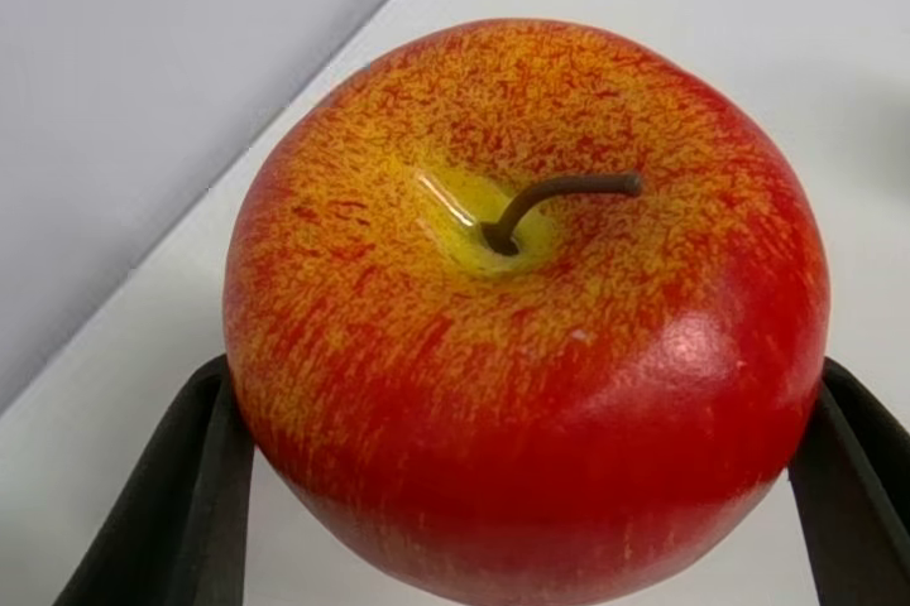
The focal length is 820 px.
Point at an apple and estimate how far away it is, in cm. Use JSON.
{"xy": [527, 351], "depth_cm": 8.5}
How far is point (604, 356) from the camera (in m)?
0.083
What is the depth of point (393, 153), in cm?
10.1
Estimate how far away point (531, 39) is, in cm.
10.8
